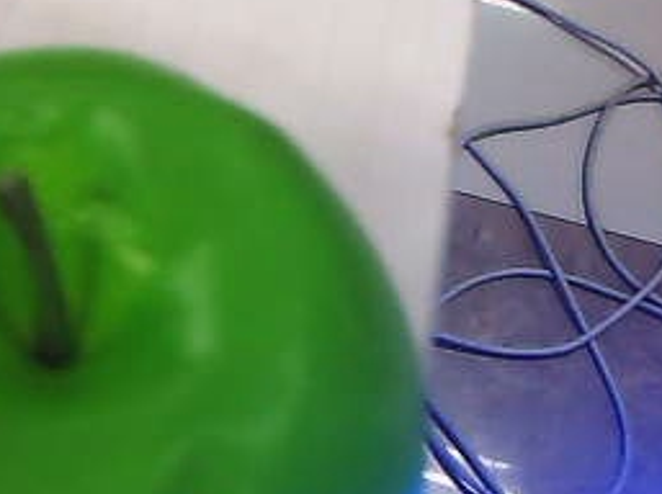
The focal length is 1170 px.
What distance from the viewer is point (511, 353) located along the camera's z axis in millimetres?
1034

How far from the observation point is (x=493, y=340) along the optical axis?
3.407 feet

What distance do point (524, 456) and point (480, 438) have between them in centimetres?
3.8

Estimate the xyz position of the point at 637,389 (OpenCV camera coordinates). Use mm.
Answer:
(262, 122, 1053)

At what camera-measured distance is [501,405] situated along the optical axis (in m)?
1.01

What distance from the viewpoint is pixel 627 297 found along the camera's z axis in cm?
108.7

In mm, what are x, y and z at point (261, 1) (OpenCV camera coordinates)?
(-12, -45, 209)

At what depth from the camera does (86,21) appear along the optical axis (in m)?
0.20

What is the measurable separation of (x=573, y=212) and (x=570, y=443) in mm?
223

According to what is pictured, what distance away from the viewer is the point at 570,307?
106.6 centimetres

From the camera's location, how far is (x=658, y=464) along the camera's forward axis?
1028 millimetres

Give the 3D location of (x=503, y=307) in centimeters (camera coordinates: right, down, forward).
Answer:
(15.0, 5.2, 105.4)

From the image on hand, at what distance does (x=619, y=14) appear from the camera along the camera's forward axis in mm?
1244

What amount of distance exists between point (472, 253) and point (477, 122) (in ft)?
0.46

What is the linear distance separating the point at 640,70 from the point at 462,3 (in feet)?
3.41

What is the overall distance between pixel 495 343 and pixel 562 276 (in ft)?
0.31

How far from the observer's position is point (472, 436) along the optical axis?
1.00 meters
